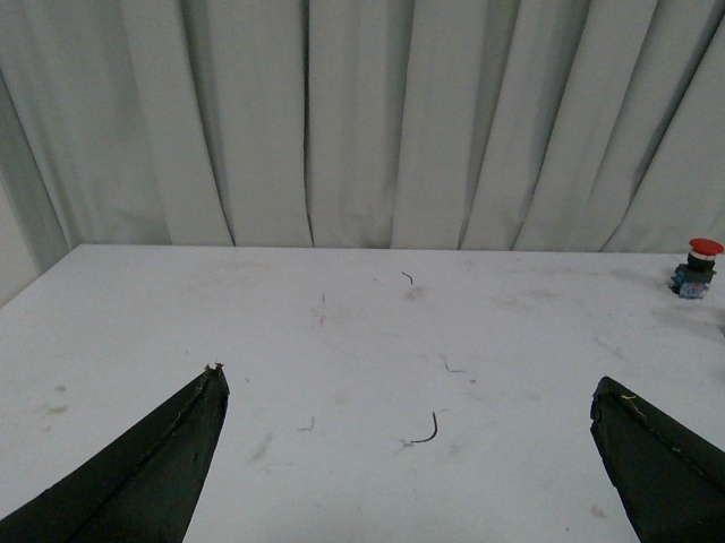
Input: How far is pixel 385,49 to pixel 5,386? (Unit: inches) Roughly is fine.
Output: 21 in.
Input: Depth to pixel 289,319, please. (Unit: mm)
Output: 547 mm.
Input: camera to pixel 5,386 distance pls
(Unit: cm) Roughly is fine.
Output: 44 cm.
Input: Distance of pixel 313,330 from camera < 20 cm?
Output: Nope.
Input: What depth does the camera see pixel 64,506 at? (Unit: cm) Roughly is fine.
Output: 6 cm.
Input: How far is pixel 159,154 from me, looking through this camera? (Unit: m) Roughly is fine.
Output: 0.59 m.
